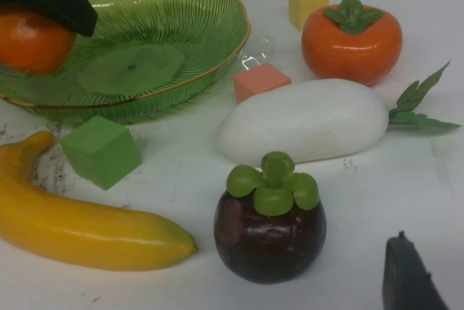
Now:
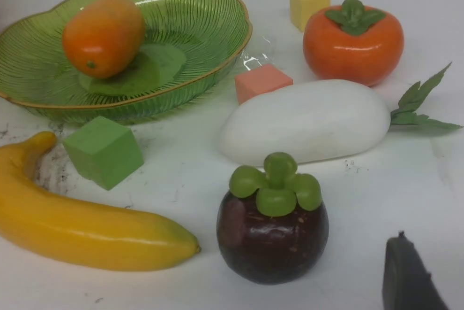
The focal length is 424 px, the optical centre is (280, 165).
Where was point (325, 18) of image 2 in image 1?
[324, 17]
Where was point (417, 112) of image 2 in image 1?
[415, 111]
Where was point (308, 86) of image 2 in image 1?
[306, 85]
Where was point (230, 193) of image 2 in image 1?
[228, 193]
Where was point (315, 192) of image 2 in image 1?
[312, 191]
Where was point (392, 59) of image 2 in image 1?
[390, 58]
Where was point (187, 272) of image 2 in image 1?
[185, 271]
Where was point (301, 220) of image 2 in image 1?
[298, 219]
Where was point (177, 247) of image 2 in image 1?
[174, 247]
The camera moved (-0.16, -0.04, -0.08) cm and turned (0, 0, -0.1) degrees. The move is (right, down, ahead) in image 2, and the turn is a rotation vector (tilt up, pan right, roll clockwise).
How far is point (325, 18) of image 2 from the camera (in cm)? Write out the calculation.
Match in image 1: (324, 17)
Lens distortion: small
With the camera's turn undone = (324, 17) rotated by (0, 0, 0.1) degrees = (324, 17)
Parallax in x = 324 - 325 = -1 px, too small to triangulate
Estimated depth ≈ 37.4 cm
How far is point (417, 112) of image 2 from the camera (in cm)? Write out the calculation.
Match in image 1: (415, 111)
Lens distortion: small
With the camera's turn undone = (415, 111) rotated by (0, 0, 0.1) degrees = (415, 111)
Parallax in x = 415 - 417 = -2 px, too small to triangulate
Estimated depth ≈ 36.2 cm
